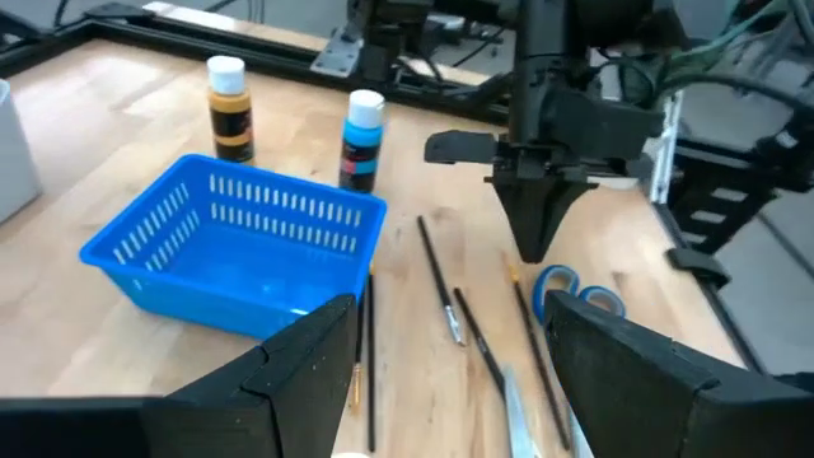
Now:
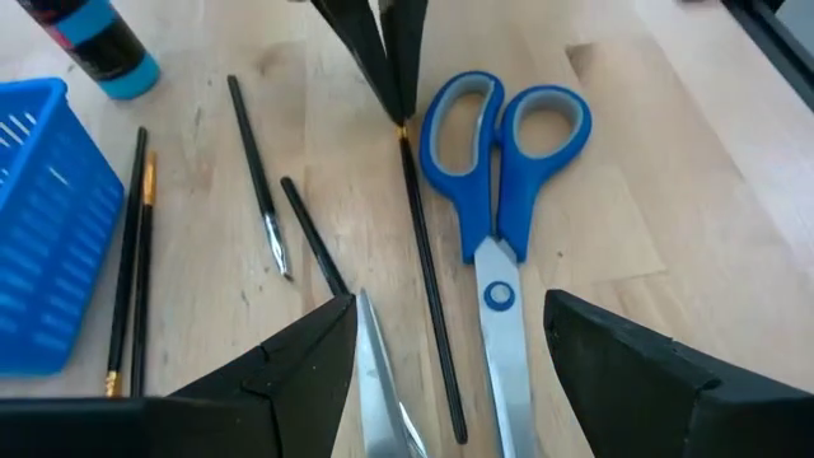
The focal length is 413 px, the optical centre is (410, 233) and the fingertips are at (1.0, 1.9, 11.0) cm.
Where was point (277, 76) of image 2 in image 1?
[445, 226]
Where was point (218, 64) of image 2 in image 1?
[408, 205]
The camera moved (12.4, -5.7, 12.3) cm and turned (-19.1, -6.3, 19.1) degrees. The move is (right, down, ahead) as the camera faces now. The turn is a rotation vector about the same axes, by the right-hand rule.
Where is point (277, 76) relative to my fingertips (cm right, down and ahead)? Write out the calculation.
In image 1: (445, 226)
Lens distortion: small
Without the rotation = (445, 226) rotated by (19.1, 6.3, -19.1) degrees = (466, 63)
Disparity in x = 466 - 277 = 189 px
Pixels from centre = 466 - 410 = 56 px
Depth = (focal length * move right - pixels from centre * move ahead) / disparity = (413 * 12.4 - 56 * 12.3) / 189 = (5121.2 - 688.8) / 189 = 4432.4 / 189 = 23.5 cm
Right of the camera = (x - centre x) * depth / focal length = (277 - 410) * 23.5 / 413 = -7.6 cm
Down from the camera = (y - centre y) * depth / focal length = (76 - 233) * 23.5 / 413 = -8.9 cm
From the fingertips = (right, down, depth) - fingertips = (-7.6, -8.9, 23.5) - (1.0, 1.9, 11.0) = (-8.6, -10.8, 12.5) cm
If I closed now, would that point be between the fingertips? no
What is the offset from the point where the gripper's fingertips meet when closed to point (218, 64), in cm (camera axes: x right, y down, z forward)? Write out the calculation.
In image 1: (408, 205)
Lens distortion: small
Without the rotation = (408, 205) rotated by (19.1, 6.3, -19.1) degrees = (421, 55)
Disparity in x = 421 - 218 = 203 px
Pixels from centre = 421 - 410 = 11 px
Depth = (focal length * move right - pixels from centre * move ahead) / disparity = (413 * 12.4 - 11 * 12.3) / 203 = (5121.2 - 135.3) / 203 = 4985.9 / 203 = 24.6 cm
Right of the camera = (x - centre x) * depth / focal length = (218 - 410) * 24.6 / 413 = -11.4 cm
Down from the camera = (y - centre y) * depth / focal length = (64 - 233) * 24.6 / 413 = -10.1 cm
From the fingertips = (right, down, depth) - fingertips = (-11.4, -10.1, 24.6) - (1.0, 1.9, 11.0) = (-12.4, -12.0, 13.6) cm
If I closed now, would that point be between the fingertips? no
